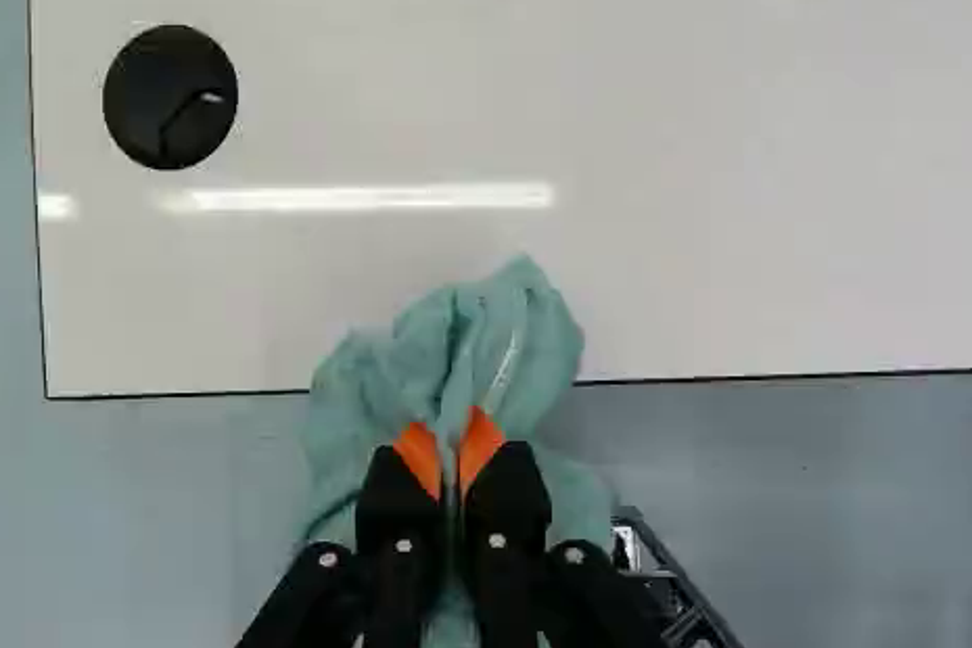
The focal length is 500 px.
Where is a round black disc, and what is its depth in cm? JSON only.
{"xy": [168, 93], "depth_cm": 30.9}
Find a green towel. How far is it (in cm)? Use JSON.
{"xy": [494, 343], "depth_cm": 17.8}
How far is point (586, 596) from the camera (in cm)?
11.3
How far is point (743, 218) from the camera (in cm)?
28.2
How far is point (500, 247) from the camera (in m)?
0.29
